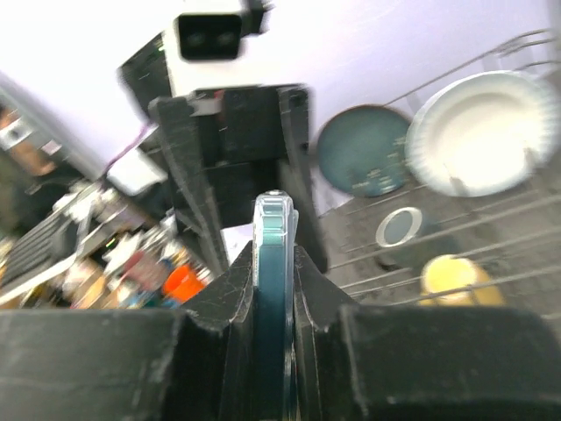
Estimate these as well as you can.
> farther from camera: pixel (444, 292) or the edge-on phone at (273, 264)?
Pixel (444, 292).
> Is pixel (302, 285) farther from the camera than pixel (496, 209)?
No.
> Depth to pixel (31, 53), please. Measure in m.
About 0.65 m.
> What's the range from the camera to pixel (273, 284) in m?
About 0.10 m.
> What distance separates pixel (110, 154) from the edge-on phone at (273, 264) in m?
About 0.79 m.
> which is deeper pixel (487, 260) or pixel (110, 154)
Pixel (110, 154).
